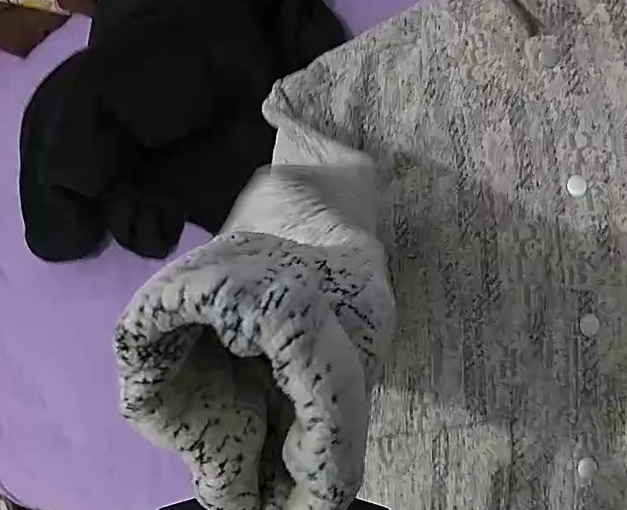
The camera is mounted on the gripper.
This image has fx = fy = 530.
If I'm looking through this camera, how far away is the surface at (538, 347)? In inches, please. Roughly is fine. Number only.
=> 15
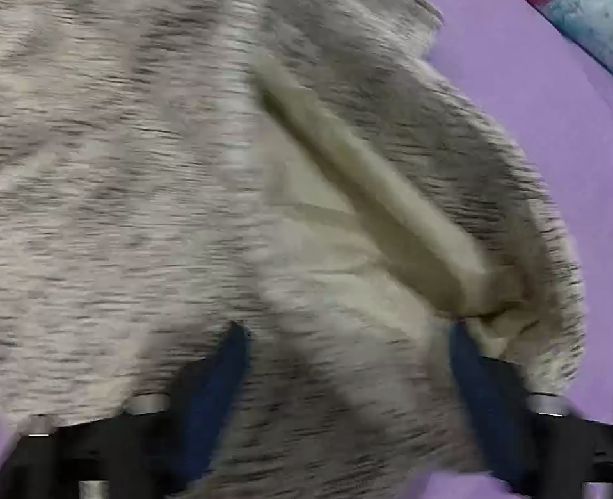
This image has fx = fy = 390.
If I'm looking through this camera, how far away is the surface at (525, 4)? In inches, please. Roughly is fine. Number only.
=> 19
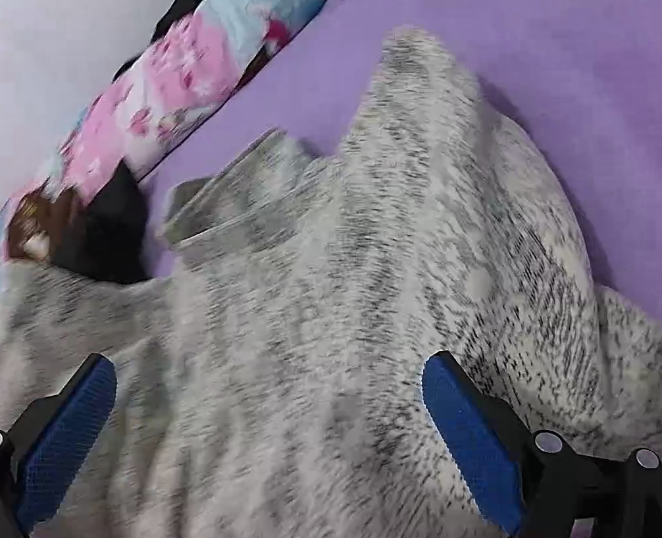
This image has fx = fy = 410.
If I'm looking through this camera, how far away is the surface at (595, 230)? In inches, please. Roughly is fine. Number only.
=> 7
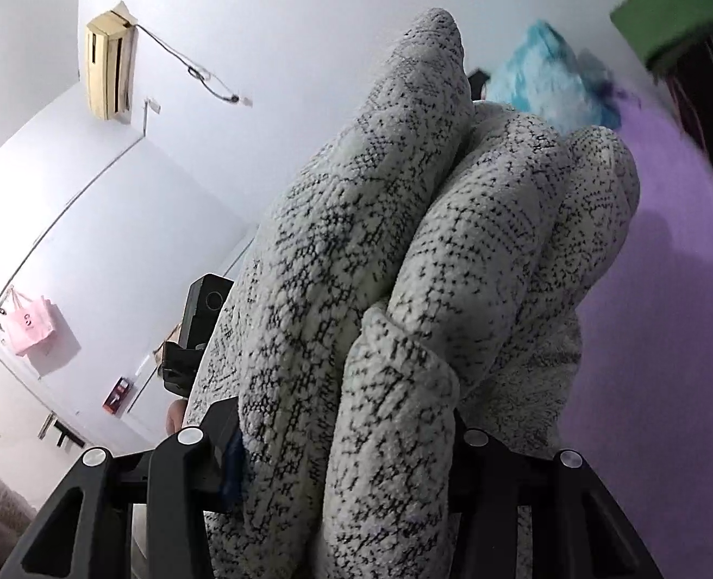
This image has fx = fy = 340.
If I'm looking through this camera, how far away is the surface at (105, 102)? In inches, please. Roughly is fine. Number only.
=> 57
